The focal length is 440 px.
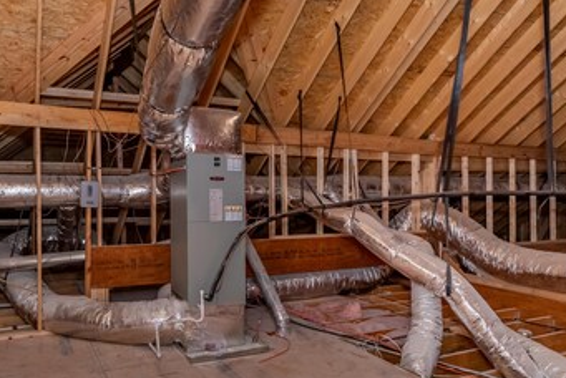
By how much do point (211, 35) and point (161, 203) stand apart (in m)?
2.20

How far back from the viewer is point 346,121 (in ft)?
15.1

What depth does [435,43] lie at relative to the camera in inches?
163

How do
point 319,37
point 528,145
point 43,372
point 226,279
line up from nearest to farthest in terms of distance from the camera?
point 43,372 → point 226,279 → point 319,37 → point 528,145

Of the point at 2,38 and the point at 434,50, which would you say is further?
the point at 434,50

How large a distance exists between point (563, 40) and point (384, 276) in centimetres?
265

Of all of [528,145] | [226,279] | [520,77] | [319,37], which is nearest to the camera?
[226,279]

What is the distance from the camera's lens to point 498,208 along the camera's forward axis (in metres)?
6.82

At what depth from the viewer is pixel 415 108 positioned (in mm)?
4999

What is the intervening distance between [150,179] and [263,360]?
1.87m

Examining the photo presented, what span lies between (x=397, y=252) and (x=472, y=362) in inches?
31.2

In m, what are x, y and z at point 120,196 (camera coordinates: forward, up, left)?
(3.66, -0.07, 1.44)

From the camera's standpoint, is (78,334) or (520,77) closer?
(78,334)

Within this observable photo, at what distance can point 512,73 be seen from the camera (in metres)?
4.62

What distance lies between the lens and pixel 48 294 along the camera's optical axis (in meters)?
3.26

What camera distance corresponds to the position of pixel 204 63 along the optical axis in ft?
7.73

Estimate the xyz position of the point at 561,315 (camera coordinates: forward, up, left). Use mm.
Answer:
(3723, -944, -2018)

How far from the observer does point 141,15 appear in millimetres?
3073

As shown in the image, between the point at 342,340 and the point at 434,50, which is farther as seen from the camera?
the point at 434,50

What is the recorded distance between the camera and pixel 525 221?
285 inches

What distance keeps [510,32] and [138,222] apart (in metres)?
3.96

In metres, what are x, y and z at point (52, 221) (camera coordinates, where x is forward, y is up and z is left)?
(4.69, -0.38, 2.68)

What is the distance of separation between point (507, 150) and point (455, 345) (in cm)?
331
